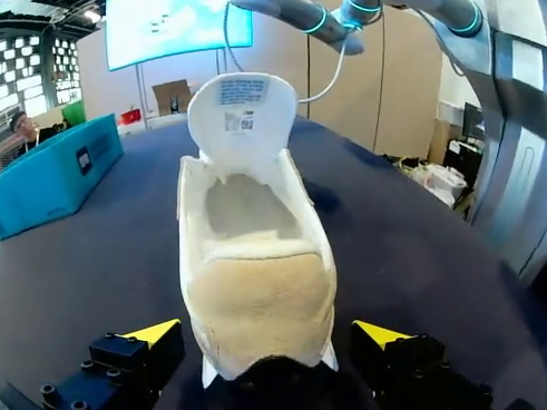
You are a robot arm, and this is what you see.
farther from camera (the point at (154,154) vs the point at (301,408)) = point at (154,154)
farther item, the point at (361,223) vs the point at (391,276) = point at (361,223)
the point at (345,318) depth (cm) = 17.1
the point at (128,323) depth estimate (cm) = 15.9
